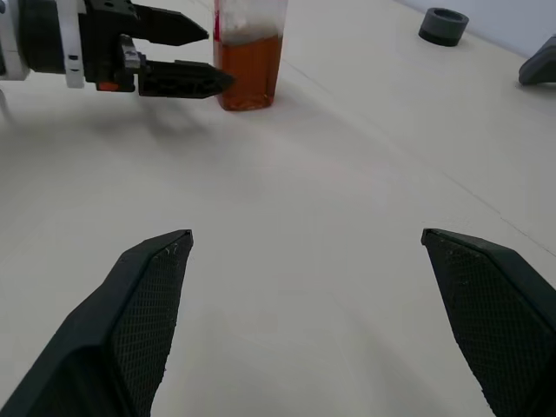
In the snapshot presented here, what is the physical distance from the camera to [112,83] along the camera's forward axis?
258mm

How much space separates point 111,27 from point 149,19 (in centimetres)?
5.5

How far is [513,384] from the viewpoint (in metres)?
0.065

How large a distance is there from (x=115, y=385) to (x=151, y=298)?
0.018 m

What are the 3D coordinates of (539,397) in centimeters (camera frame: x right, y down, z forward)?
(4.9, 3.5, 6.2)

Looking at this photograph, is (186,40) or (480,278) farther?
(186,40)

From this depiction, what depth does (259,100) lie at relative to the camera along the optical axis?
1.083ft

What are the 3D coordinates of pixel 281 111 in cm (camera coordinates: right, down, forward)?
(0.9, -9.7, 34.2)

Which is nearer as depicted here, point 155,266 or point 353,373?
point 155,266

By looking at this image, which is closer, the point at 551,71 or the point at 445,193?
the point at 445,193

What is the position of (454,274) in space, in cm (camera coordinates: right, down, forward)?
(4.6, 1.7, 8.6)

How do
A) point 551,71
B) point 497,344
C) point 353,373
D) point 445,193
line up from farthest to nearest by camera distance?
point 551,71 → point 445,193 → point 353,373 → point 497,344

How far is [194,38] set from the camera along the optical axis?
1.051ft

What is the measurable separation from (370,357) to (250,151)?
0.188 meters

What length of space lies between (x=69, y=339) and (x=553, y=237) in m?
0.317

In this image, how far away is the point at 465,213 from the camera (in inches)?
10.42

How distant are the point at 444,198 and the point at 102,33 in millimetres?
282

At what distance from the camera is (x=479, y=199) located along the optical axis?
10.94 inches

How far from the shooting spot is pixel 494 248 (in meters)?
0.076

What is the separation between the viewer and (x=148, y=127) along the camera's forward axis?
0.297 metres

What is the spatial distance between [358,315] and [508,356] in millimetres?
128

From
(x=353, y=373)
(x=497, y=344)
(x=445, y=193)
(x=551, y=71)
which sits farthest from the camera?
(x=551, y=71)

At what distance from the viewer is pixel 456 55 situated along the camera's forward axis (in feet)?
1.653
